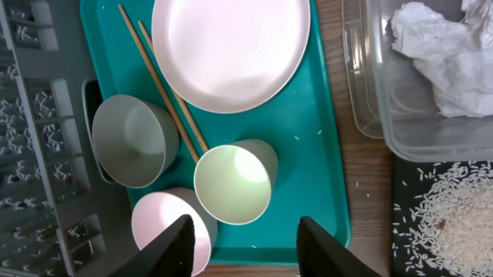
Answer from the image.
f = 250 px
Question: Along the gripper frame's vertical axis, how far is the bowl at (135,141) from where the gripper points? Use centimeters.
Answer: 8.7 cm down

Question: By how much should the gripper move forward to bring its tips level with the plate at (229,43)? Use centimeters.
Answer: 23.7 cm

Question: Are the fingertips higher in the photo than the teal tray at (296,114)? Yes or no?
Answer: No

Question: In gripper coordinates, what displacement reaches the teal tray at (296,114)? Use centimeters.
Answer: 5.8 cm to the right; 2.2 cm down; 19.6 cm forward

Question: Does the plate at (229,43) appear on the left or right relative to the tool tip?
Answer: Left

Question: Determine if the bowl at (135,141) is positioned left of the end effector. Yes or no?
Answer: Yes

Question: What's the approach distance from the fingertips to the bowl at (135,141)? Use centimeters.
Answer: 25.8 cm

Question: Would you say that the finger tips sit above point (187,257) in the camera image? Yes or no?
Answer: Yes

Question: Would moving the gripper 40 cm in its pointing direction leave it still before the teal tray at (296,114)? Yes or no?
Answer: No

